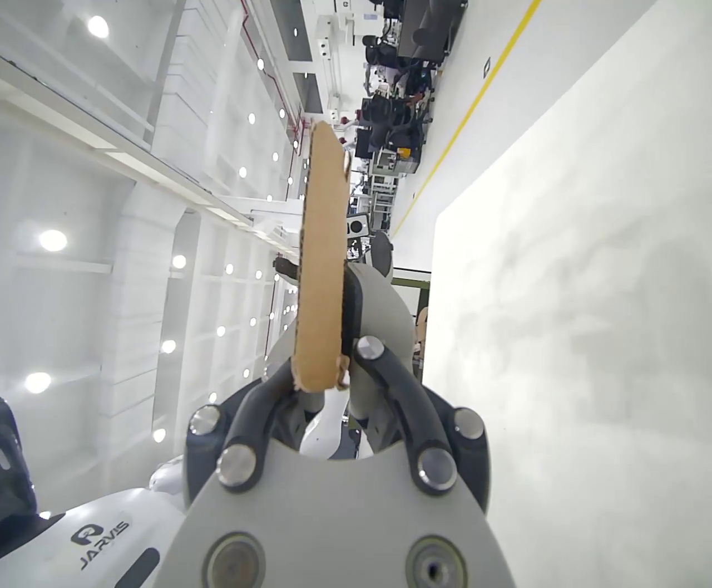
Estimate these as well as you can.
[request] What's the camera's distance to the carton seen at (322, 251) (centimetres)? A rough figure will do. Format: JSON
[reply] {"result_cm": 9}
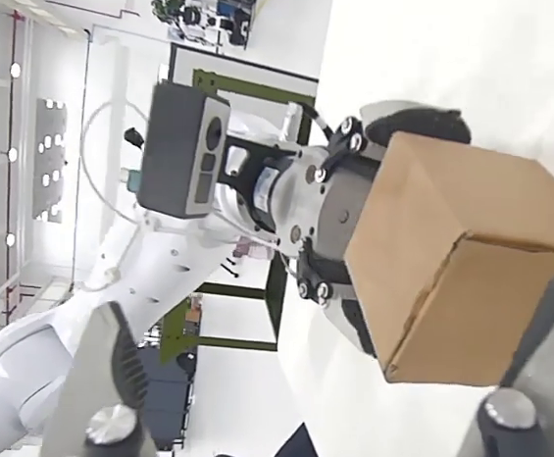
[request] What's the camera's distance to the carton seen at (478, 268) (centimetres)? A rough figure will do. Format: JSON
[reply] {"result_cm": 17}
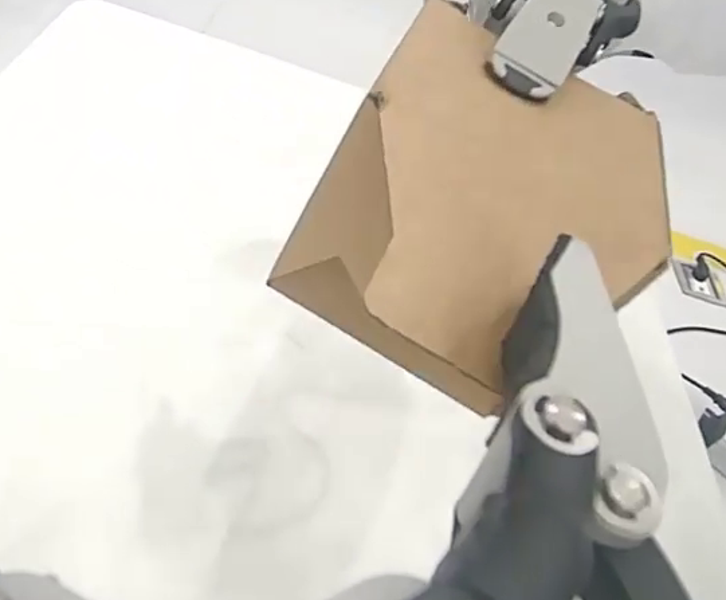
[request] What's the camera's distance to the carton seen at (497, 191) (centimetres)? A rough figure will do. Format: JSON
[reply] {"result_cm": 16}
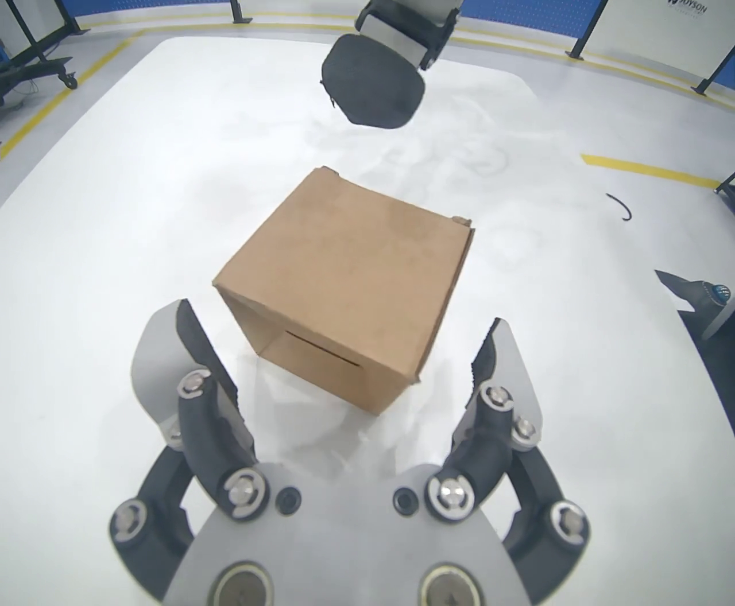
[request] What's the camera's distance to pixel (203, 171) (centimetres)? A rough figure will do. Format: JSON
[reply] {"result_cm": 24}
